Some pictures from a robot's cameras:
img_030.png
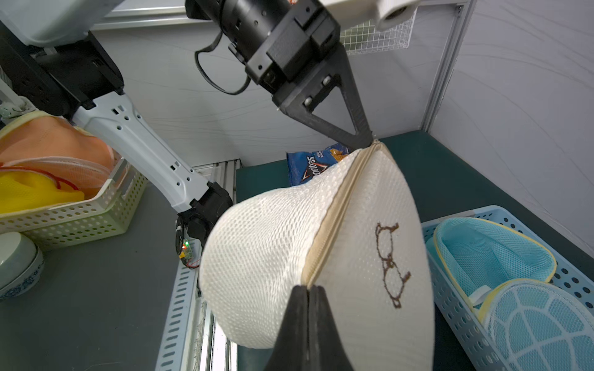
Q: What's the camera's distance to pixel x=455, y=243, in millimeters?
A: 407 millimeters
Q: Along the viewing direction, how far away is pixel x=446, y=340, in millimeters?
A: 350 millimeters
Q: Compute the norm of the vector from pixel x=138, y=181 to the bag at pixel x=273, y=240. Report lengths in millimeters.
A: 652 millimeters
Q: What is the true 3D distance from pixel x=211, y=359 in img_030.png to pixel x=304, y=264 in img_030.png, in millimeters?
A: 387 millimeters
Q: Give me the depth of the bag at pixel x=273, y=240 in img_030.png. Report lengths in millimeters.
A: 118 millimeters
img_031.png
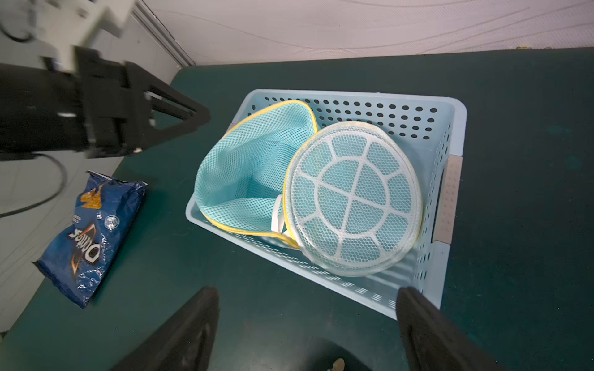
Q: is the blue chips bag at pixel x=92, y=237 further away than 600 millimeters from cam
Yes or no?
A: no
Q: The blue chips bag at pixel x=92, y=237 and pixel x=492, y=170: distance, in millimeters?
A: 679 millimeters
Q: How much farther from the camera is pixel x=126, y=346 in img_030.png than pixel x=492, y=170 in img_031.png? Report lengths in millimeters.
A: 96 millimeters
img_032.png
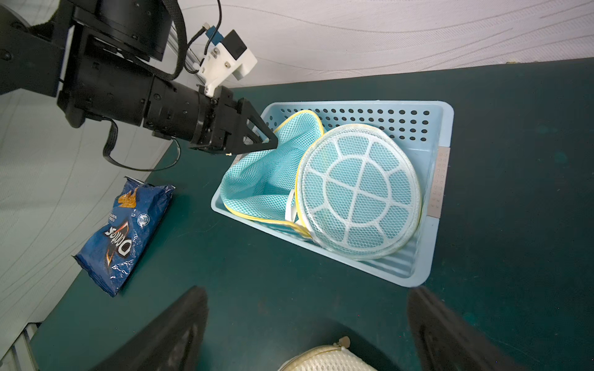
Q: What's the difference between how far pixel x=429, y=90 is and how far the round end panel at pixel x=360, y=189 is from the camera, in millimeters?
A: 96 millimeters
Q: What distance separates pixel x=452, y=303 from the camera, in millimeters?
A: 232 millimeters
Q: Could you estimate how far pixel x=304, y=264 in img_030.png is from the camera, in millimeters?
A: 88 millimeters
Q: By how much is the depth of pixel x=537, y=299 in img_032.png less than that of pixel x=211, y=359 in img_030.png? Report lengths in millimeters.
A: 135 millimeters
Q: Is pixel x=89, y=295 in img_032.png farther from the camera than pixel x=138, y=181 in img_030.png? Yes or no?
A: no
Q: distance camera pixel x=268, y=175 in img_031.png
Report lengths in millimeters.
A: 343 millimeters
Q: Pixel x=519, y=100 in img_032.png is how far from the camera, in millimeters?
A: 326 millimeters
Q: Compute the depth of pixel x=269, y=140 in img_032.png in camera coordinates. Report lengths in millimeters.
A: 308 millimeters
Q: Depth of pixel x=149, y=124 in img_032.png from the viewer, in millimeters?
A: 215 millimeters
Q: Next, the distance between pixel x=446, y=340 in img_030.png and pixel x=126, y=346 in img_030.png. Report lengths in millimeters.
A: 546 millimeters
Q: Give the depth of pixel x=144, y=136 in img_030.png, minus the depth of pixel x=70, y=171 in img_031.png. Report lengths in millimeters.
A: -162 millimeters
